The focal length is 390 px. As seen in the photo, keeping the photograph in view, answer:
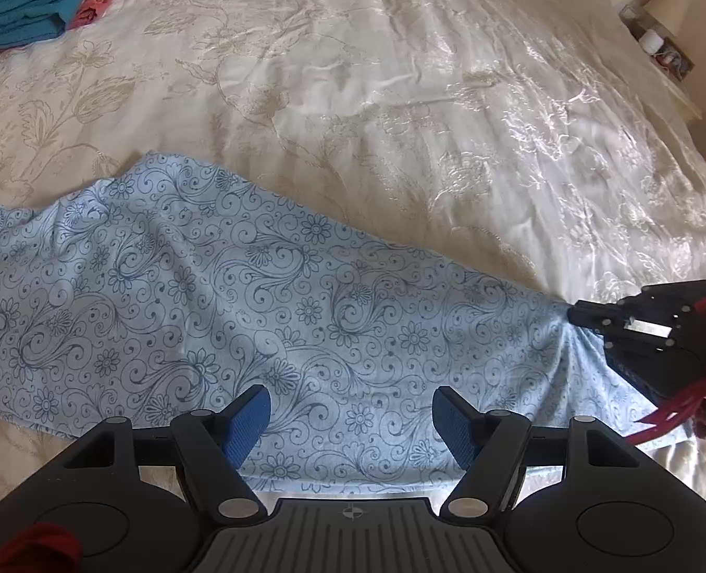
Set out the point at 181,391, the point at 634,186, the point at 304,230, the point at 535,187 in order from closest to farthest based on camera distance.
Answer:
the point at 181,391, the point at 304,230, the point at 535,187, the point at 634,186

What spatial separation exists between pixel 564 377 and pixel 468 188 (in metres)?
0.179

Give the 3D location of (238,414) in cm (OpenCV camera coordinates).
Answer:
(-3.3, 3.7, 10.5)

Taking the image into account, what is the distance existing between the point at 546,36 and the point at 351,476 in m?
0.824

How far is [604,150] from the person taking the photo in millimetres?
443

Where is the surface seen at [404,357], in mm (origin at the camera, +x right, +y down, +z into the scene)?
(32, 44, 240)

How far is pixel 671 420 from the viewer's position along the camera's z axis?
169 millimetres

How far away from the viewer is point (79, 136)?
0.243m

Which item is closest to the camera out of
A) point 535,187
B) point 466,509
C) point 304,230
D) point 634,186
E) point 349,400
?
point 466,509

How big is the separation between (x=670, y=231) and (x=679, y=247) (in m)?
0.026

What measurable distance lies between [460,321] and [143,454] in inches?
8.77

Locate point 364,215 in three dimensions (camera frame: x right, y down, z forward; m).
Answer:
(0.009, -0.053, 0.288)

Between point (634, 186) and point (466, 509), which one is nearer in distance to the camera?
point (466, 509)

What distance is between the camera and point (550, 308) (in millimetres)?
297

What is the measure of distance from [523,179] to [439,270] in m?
0.160

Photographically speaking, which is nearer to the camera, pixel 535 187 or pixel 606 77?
pixel 535 187

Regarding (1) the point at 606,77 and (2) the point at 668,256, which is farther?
(1) the point at 606,77

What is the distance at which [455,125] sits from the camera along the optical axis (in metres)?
0.353

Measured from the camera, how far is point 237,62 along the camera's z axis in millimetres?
314

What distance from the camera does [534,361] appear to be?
10.59 inches

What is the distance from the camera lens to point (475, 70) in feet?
1.388

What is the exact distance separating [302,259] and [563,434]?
19.4 cm

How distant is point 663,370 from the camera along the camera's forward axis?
0.194m
